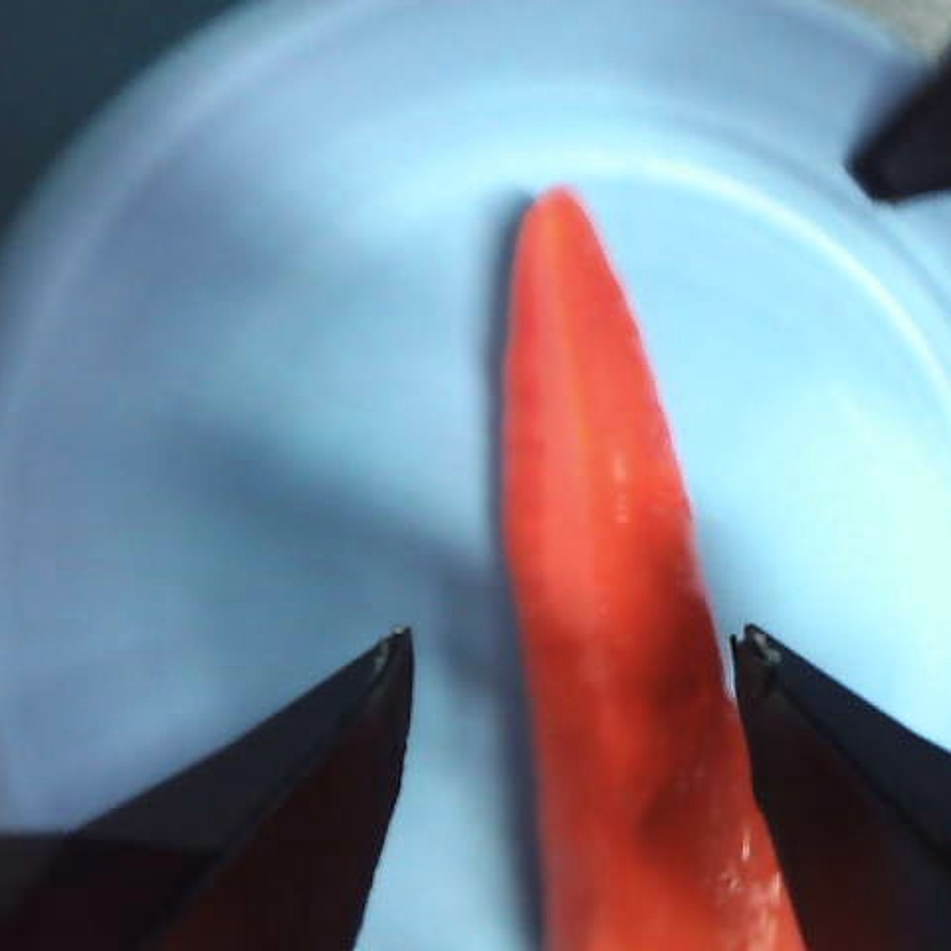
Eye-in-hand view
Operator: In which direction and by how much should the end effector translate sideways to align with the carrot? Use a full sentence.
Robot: The lateral move that lines the hand up with the carrot is 1.4cm to the right.
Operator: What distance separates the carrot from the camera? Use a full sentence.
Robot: Along the camera's viewing axis, the carrot is 16.4cm out.
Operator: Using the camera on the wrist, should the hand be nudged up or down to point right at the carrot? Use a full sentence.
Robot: Seen from the hand camera, aiming at the carrot calls for a shift down.
